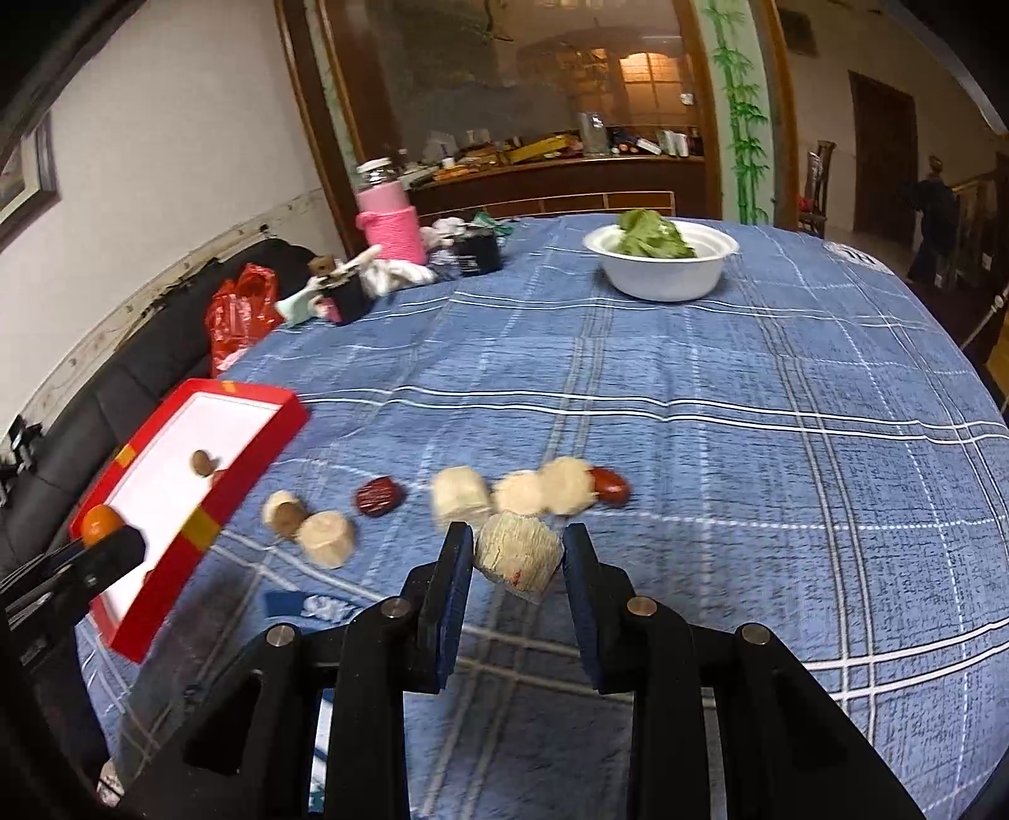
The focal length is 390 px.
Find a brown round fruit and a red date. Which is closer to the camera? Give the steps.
Brown round fruit: pixel (611, 488), depth ≈ 17.6 cm
Red date: pixel (379, 496), depth ≈ 20.1 cm
Depths: 17.6 < 20.1
Answer: brown round fruit
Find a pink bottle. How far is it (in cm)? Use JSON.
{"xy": [386, 217], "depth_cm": 46.8}
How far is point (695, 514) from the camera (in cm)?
17.0
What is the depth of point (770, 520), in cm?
15.6
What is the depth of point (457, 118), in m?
1.108
